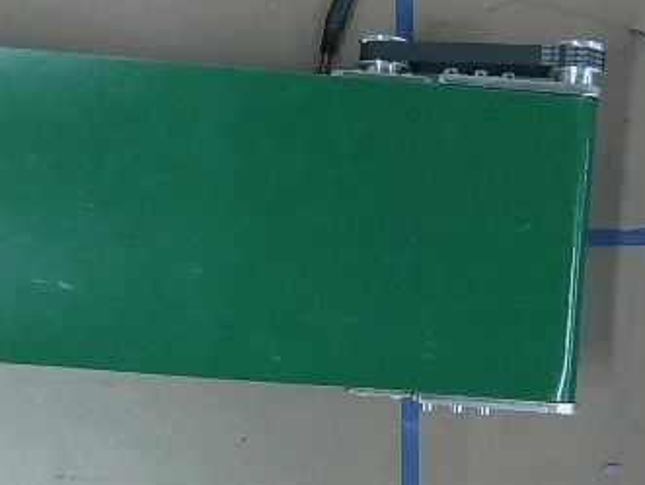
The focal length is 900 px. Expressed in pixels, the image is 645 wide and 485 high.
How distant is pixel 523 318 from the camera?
43.2 cm

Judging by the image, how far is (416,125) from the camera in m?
0.44

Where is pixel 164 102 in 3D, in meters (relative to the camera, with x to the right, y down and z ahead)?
(-0.075, -0.067, 0.444)

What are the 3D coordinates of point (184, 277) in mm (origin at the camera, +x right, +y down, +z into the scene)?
(-66, 17, 441)

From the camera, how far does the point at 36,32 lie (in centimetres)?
51.6

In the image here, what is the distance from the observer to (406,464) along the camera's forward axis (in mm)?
504

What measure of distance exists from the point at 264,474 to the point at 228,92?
0.21 metres

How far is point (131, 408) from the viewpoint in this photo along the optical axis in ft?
1.67

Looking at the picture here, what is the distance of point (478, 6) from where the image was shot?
0.51 m

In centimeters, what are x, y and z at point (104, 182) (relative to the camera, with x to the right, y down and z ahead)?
(-10.4, -2.9, 44.4)

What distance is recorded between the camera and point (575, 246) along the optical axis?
17.03 inches

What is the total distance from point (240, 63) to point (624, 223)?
23.5cm

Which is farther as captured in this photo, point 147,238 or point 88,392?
point 88,392

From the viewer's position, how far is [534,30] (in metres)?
0.51

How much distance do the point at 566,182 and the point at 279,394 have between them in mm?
198

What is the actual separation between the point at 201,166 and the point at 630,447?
286 millimetres

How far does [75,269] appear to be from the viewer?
443mm

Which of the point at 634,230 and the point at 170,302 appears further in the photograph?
the point at 634,230

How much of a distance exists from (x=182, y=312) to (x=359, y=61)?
0.16 metres

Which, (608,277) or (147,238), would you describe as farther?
(608,277)

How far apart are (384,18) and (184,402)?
0.797 ft
